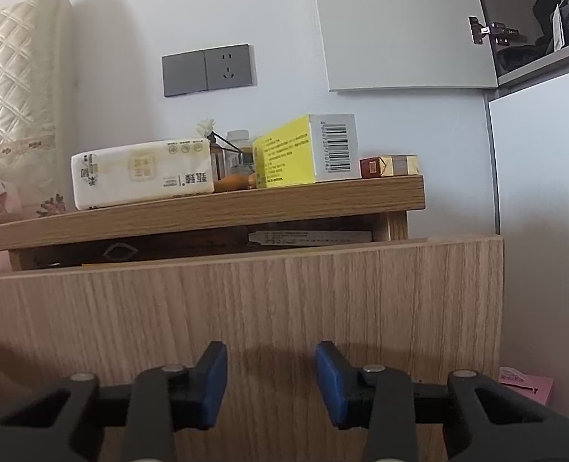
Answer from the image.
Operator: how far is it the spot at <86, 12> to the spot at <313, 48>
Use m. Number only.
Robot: 0.497
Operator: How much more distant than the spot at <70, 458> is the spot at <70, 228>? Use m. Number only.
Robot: 0.267
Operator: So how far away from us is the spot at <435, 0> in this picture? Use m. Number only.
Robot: 0.716
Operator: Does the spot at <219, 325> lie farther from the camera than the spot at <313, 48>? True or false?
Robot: False
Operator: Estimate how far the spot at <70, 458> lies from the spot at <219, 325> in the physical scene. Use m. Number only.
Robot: 0.100
